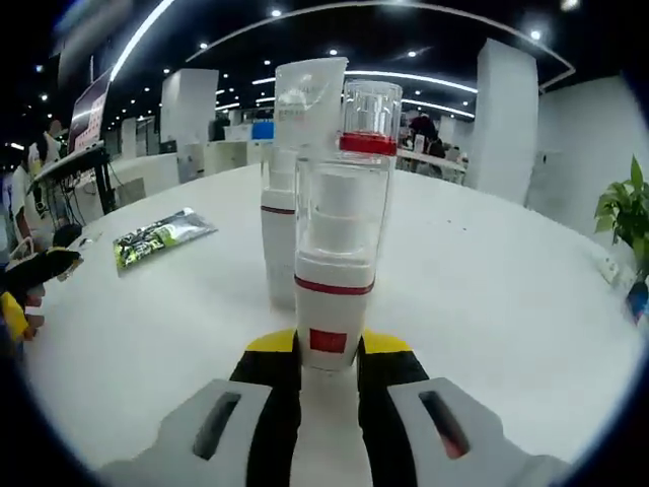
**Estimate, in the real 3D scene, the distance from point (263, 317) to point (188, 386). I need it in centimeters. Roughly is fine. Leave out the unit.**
11

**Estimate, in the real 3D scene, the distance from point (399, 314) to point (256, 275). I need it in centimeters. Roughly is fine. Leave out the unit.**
18

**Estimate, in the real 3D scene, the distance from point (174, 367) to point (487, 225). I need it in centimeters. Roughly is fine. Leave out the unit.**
75

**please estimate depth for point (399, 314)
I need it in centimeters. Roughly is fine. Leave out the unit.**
23

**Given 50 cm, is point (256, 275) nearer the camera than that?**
yes

